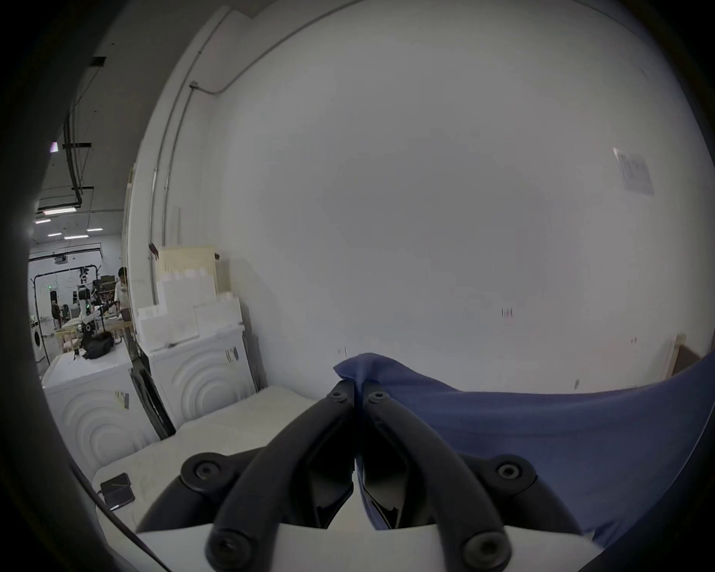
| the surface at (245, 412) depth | 784 millimetres. |
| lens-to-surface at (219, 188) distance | 1302 millimetres. |
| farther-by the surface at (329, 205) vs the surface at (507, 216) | 303 millimetres. |
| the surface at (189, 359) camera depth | 784 millimetres. |
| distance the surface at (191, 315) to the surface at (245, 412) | 537 millimetres. |
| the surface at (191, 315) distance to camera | 862 millimetres. |
